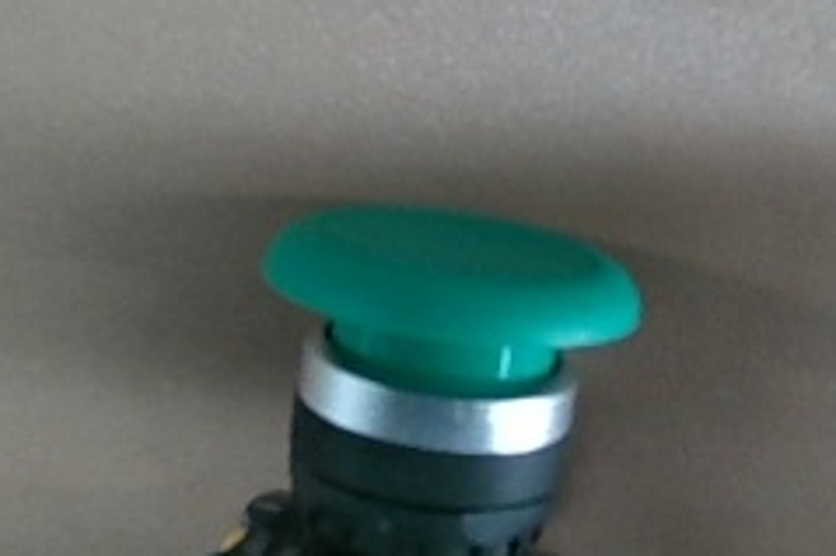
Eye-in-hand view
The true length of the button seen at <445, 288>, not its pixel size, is 0.039m.
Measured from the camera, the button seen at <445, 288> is 0.136m away.
